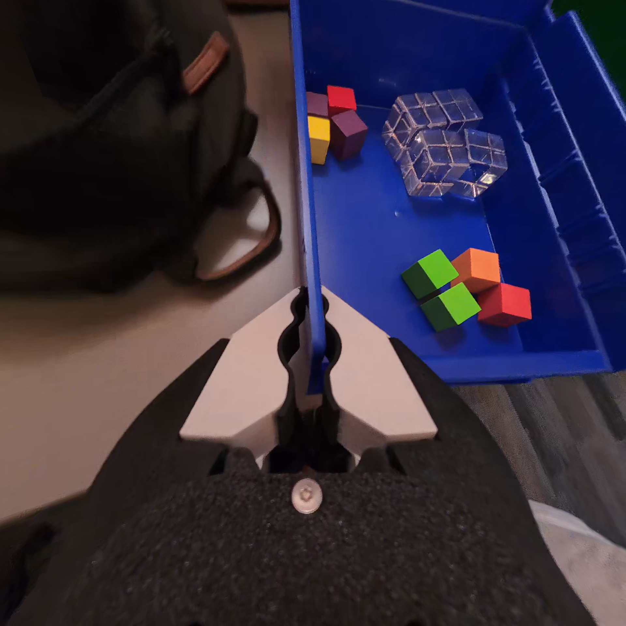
Please verify whether the lens is less than 10 inches from the spot at pixel [85, 346]. Yes or no?
Answer: yes
Depth check: is the orange cube at [477, 267] in front of the spot at pixel [300, 309] from the camera's point of view? Yes or no?
Answer: no
Nearer to camera: the blue plastic bin at [306, 203], or the small red cube at [340, 100]? Reply in plain English.
Answer: The nearer to the camera, of the blue plastic bin at [306, 203] and the small red cube at [340, 100], is the blue plastic bin.
depth from camera for the grey table at [101, 338]
Report lengths in inches. Reply in plain English.
Answer: Looking through the camera, the grey table at [101, 338] is about 6.8 inches away.
